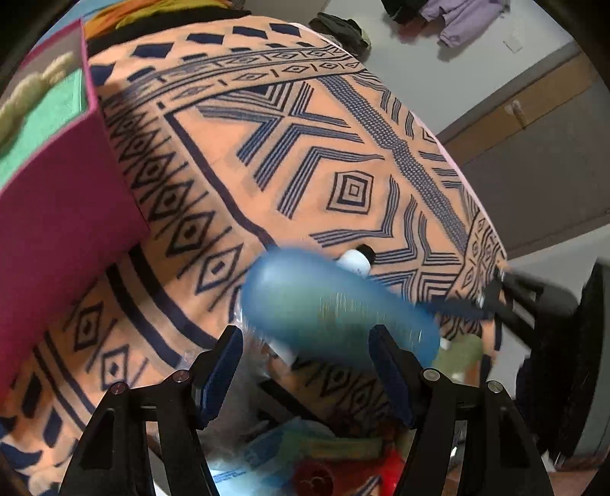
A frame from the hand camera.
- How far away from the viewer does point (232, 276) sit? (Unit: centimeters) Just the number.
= 14.2
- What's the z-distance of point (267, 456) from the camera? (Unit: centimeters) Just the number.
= 11.0
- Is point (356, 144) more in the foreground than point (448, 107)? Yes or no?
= Yes
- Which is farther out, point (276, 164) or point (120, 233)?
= point (276, 164)
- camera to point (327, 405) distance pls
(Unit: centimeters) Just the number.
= 15.7
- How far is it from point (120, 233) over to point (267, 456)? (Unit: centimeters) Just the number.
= 15.7
